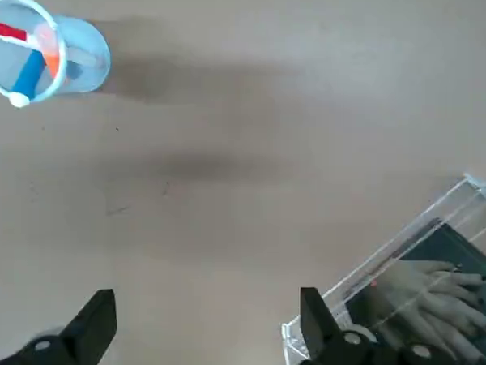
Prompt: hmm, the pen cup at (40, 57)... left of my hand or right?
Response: left

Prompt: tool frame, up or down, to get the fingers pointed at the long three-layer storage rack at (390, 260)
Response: down

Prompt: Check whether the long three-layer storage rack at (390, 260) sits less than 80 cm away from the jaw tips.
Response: yes

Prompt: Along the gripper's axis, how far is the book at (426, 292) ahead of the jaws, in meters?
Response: around 0.173 m

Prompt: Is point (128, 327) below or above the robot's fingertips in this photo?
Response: below

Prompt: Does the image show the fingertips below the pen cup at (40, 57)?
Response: yes

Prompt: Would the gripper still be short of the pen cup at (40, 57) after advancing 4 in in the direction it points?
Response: yes

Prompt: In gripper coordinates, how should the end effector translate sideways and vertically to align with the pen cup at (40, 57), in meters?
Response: left 0.180 m, up 0.158 m

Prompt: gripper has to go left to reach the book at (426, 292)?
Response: no

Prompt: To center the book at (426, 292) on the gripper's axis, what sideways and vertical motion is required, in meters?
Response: right 0.223 m, down 0.088 m

